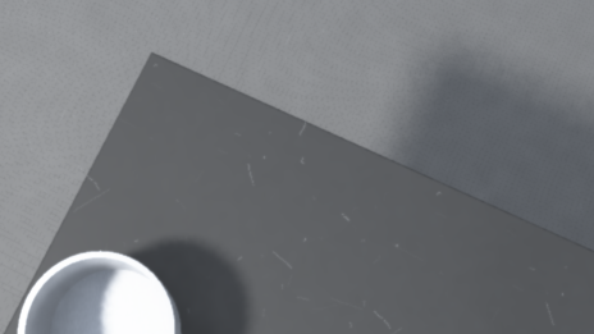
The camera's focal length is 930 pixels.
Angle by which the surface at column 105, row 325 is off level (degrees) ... 0°
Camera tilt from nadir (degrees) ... 11°
